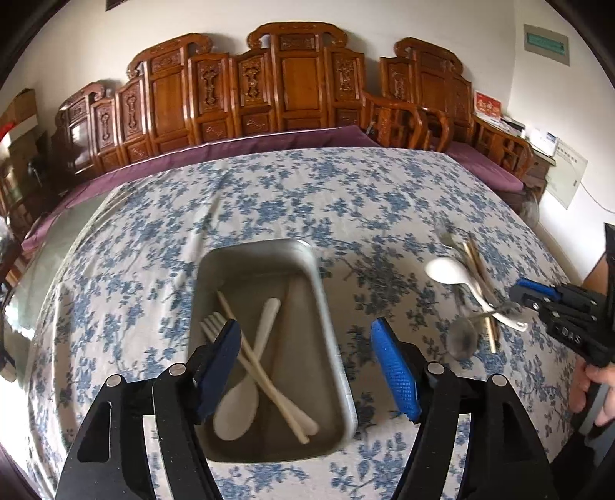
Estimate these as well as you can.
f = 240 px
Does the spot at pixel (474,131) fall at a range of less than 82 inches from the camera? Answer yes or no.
Yes.
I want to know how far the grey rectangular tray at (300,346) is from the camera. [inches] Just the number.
8.9
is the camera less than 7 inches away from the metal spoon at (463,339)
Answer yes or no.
No.
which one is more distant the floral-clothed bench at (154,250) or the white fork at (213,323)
floral-clothed bench
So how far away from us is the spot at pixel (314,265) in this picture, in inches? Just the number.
9.2
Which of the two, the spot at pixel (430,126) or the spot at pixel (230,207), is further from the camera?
spot at pixel (430,126)
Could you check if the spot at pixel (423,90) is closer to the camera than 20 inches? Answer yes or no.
No.
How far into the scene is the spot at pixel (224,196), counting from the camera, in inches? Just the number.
16.8
